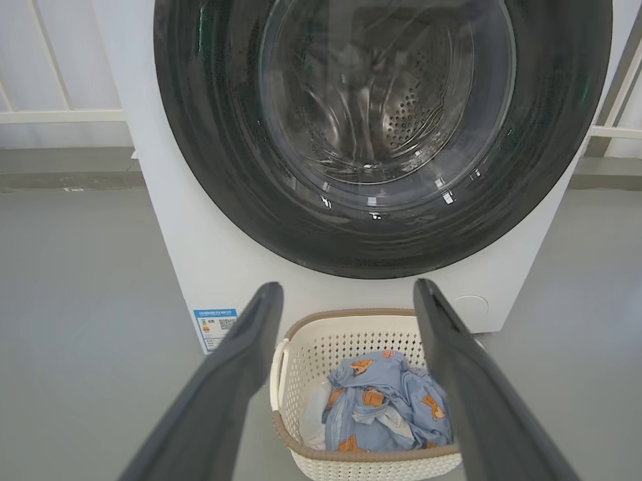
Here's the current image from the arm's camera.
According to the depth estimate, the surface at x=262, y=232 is 438 millimeters from the camera.
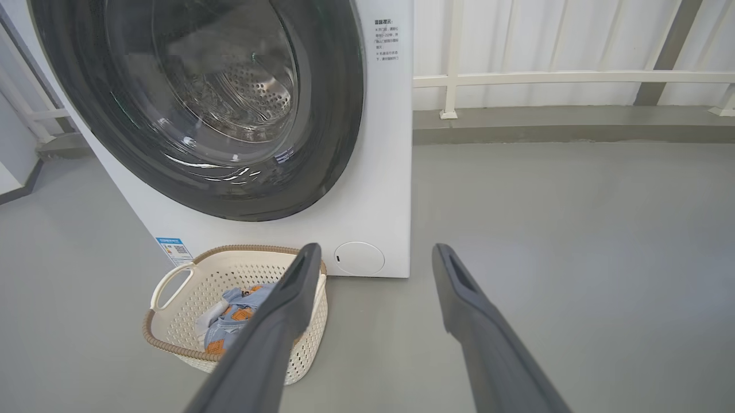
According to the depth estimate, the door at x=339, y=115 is 362 millimeters from the camera.
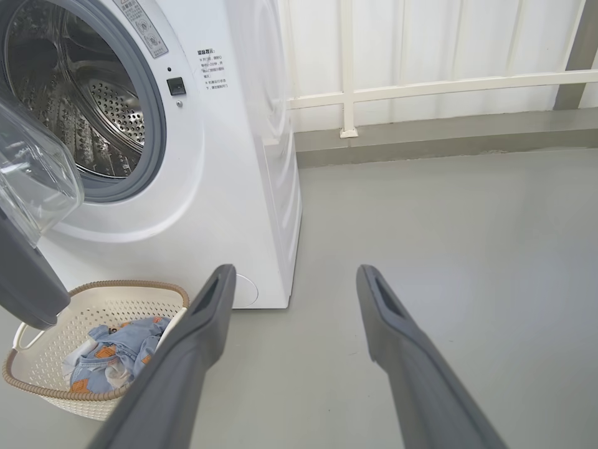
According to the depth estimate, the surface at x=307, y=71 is 1122 millimeters from the camera.
